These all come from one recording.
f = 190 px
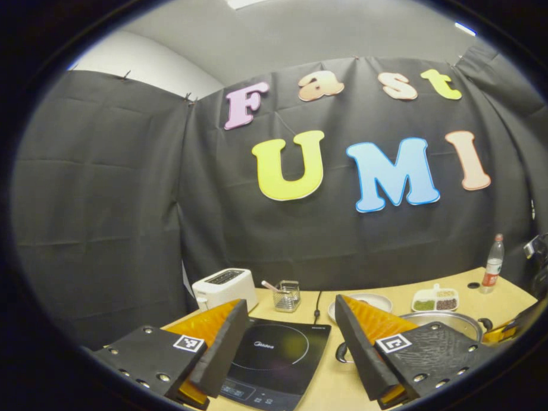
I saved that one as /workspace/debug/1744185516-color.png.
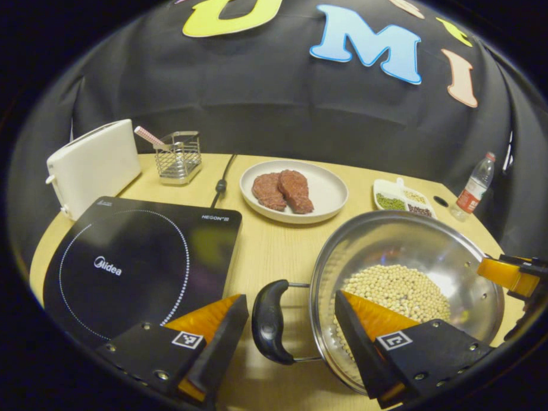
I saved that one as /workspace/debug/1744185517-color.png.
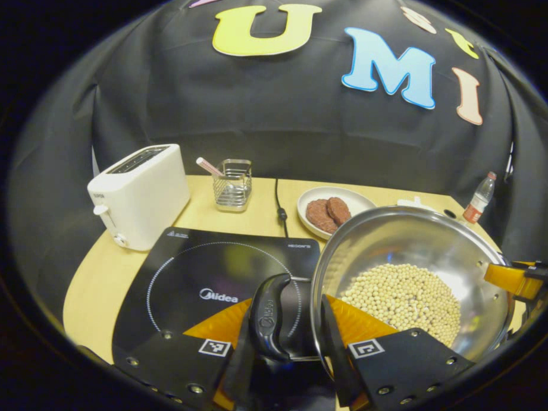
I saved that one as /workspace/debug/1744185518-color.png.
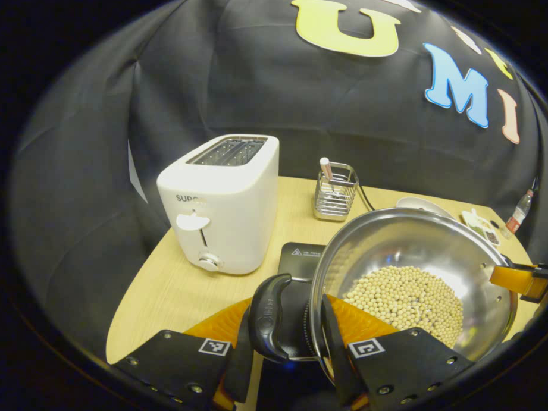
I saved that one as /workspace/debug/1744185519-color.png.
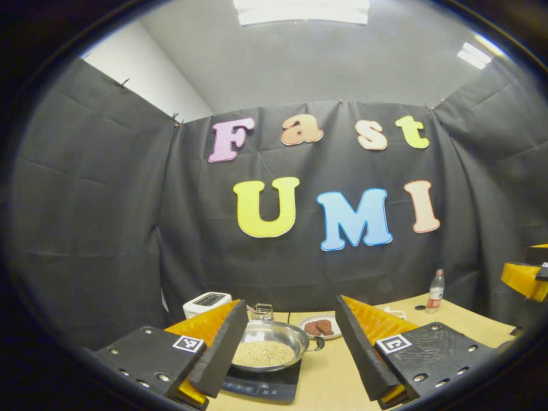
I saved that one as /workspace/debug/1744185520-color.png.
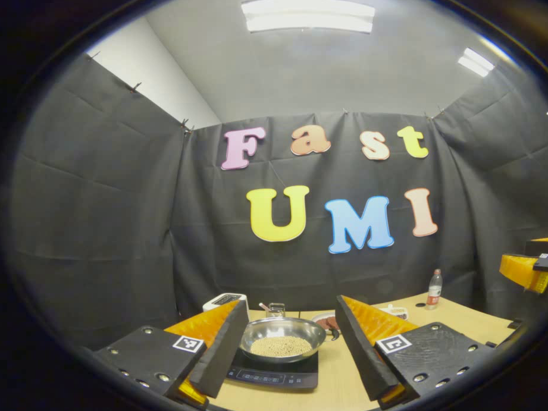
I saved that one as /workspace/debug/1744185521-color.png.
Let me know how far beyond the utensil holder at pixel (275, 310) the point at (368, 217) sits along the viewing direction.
6.9 inches
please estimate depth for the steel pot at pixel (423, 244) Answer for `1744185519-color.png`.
8.0 inches
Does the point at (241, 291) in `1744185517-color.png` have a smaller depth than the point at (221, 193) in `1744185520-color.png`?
Yes
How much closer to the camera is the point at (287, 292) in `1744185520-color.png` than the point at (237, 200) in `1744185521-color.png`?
10.0 inches
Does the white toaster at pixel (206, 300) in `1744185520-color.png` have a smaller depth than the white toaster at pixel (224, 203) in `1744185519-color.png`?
No
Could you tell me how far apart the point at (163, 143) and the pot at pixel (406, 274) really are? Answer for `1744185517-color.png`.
21.6 inches
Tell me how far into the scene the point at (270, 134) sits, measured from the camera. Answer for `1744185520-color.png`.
44.0 inches
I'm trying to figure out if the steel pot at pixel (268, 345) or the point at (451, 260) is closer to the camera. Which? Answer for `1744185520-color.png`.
The steel pot at pixel (268, 345)
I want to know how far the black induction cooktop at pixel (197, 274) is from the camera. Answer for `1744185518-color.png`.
9.6 inches
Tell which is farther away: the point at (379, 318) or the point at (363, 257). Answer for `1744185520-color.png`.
The point at (363, 257)
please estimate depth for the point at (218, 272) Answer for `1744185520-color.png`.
37.2 inches
